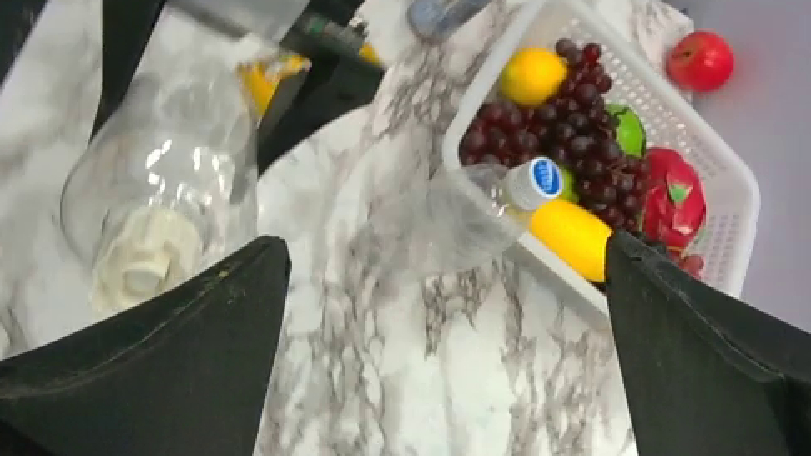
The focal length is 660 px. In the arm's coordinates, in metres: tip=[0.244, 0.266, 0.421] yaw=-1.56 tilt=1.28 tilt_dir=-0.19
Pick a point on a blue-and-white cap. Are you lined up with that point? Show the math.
Blue-and-white cap: pixel (536, 184)
Where the gripper would land, going straight down: (157, 356)
Error right in the picture ≈ 0.183 m
Error up in the picture ≈ 0.101 m
Picture right, in the arm's axes = (cos(yaw), sin(yaw)) = (cos(-1.56), sin(-1.56)) = (0.011, -1.000)
Picture up, in the arm's axes = (-sin(yaw), cos(yaw)) = (1.000, 0.011)
Move = error right × picture right + error up × picture up = 0.183 × (0.011, -1.000) + 0.101 × (1.000, 0.011) = (0.103, -0.182) m
Goal = tip + move = (0.244, 0.266) + (0.103, -0.182) = (0.347, 0.084) m
Length of the move = √(0.103² + (-0.182)²) = 0.209 m
Lined up (within 0.02 m)? 0.209 ≥ 0.02, so no
